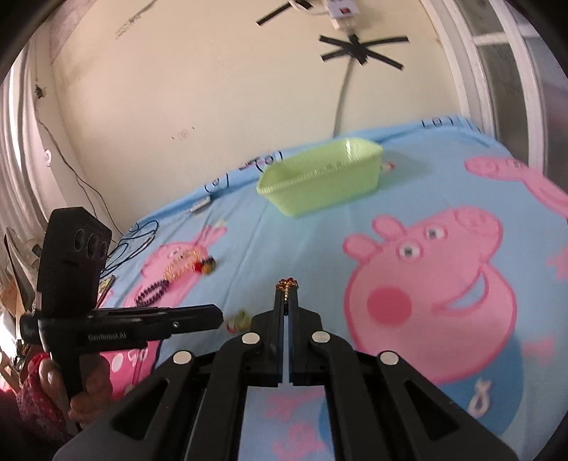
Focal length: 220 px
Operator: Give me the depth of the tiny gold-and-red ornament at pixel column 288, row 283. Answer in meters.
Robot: 0.125
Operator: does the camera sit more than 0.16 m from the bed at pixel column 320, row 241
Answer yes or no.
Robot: yes
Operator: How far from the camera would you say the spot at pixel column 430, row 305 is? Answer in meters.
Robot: 0.118
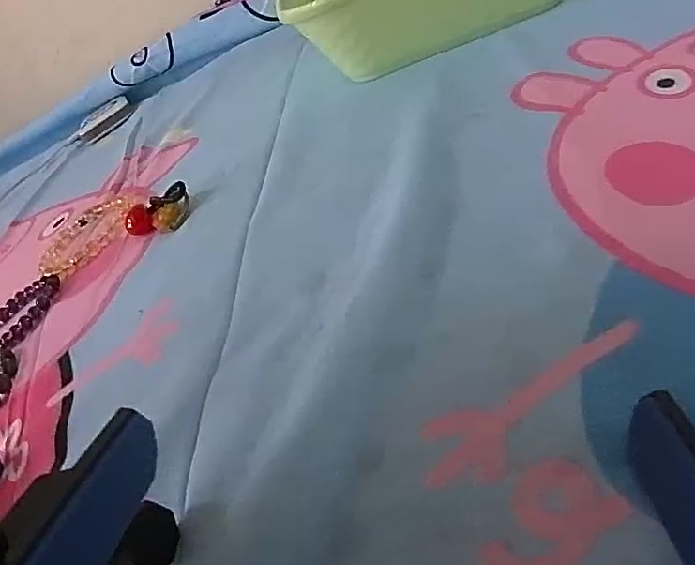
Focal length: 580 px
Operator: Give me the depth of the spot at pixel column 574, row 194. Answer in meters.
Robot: 0.163
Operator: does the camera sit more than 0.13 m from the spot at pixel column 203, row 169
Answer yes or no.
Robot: yes
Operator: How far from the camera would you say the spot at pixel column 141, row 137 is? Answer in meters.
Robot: 0.426
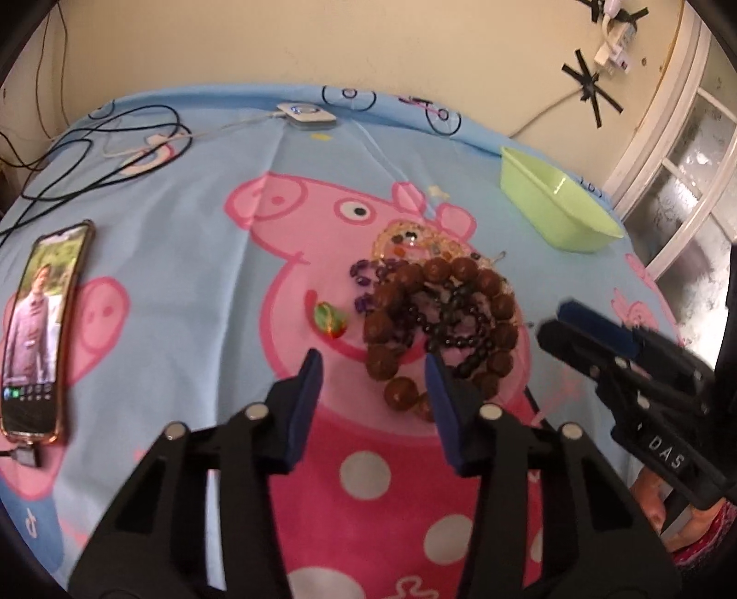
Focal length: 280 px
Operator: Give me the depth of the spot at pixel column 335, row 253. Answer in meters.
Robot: 0.184
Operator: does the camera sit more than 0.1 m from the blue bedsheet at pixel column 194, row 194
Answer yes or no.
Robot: yes
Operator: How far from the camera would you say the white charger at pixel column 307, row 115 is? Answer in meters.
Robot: 0.314
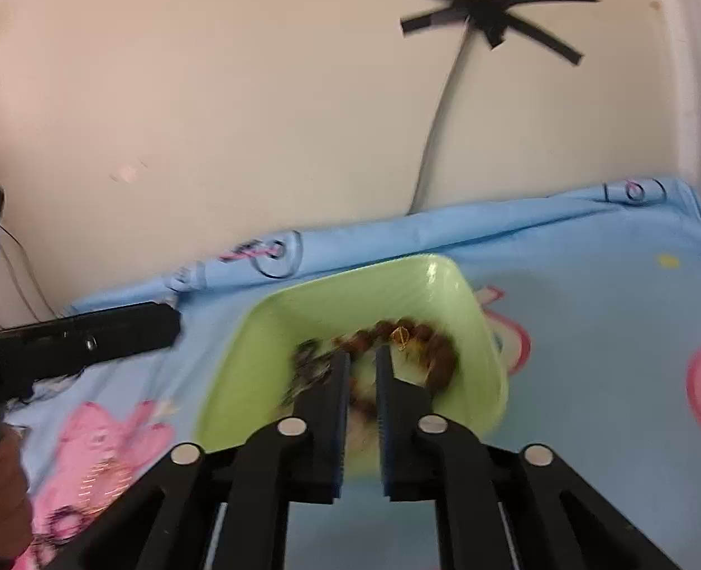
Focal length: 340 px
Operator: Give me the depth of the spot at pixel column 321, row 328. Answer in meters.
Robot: 0.289
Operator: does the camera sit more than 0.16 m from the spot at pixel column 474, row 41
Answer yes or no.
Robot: yes
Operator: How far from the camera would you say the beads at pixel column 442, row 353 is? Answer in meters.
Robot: 0.219
